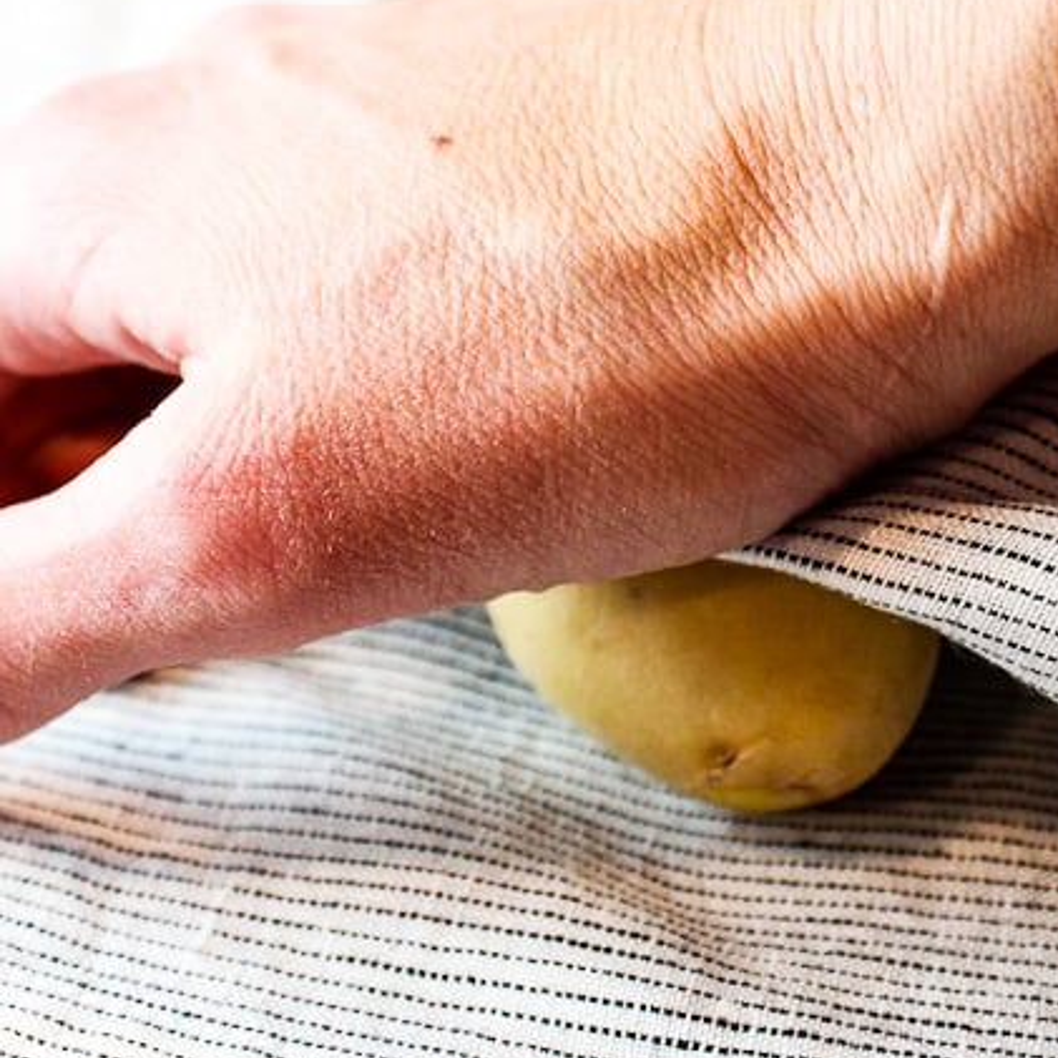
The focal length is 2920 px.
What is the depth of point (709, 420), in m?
0.34
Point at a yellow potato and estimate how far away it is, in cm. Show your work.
Position in the image: (727, 677)
Edges: (496, 632), (913, 712)
Span in the image = √((913 − 496)² + (712 − 632)²) = 425 px
Physical span ≈ 5.3 cm
Depth = focal length × physical span ÷ span in the image = 2920 × 5.3 ÷ 425 = 36.4 cm
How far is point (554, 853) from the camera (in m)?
0.36
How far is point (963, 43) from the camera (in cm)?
34.1
